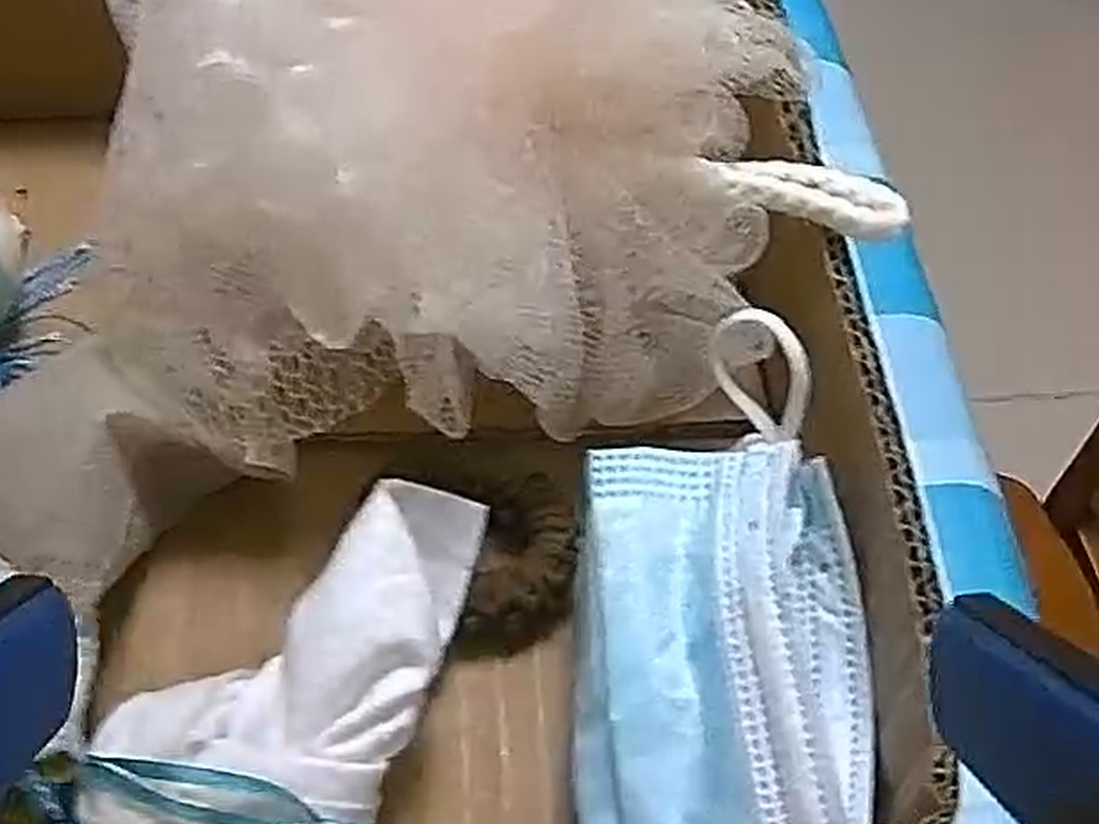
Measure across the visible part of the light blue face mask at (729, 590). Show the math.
Real size: about 5.1 cm
Edges: (576, 598), (858, 585)
Apparent size = sqrt((858 - 576)^2 + (598 - 585)^2) = 282 px
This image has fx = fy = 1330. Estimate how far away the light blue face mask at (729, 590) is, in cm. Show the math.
Depth = focal length * real size / apparent size = 1330 * 5.1 / 282 = 24.1 cm
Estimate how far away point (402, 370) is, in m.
0.254
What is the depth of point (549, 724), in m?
0.254
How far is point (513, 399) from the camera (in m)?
0.265
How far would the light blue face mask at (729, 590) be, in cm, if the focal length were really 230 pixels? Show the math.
Depth = focal length * real size / apparent size = 230 * 5.1 / 282 = 4.2 cm
